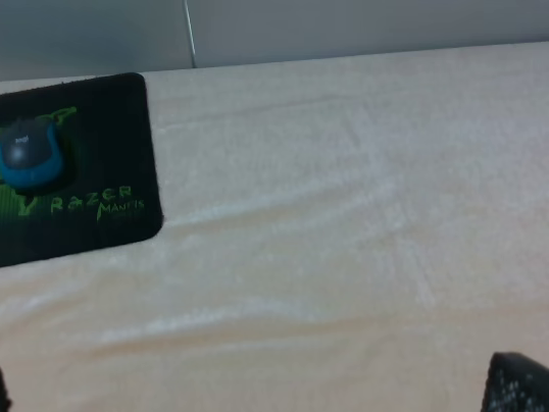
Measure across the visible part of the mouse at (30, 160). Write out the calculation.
Physical span ~ 6.1 cm
Edges: (21, 121), (37, 187)
Apparent span = sqrt((37 - 21)**2 + (187 - 121)**2) = 68 px
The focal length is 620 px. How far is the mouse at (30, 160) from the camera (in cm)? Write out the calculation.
Distance from the camera = focal length * physical span / apparent span = 620 * 6.1 / 68 = 55.6 cm
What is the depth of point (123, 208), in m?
0.53
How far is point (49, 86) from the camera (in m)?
0.67
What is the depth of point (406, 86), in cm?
61.1
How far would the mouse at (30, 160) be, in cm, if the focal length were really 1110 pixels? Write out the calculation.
Distance from the camera = focal length * physical span / apparent span = 1110 * 6.1 / 68 = 99.6 cm
